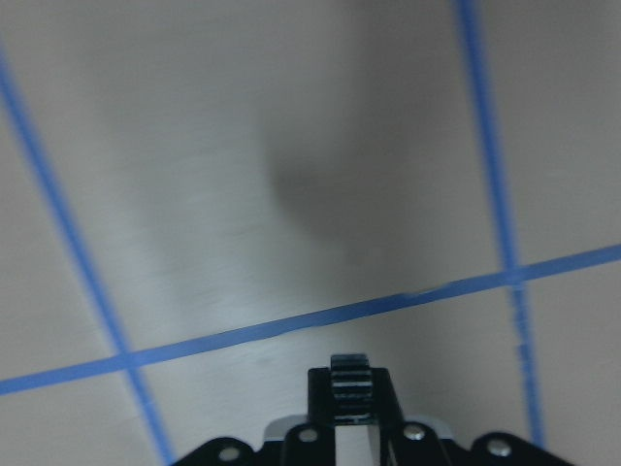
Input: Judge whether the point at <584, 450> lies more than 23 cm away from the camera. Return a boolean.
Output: True
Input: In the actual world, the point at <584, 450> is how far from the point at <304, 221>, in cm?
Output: I'd say 25.0 cm.
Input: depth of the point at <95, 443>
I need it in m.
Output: That's 0.289 m.
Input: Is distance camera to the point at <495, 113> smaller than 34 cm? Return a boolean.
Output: True
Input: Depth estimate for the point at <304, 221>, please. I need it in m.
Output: Depth: 0.255 m.
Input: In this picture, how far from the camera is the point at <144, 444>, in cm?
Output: Approximately 29.1 cm.
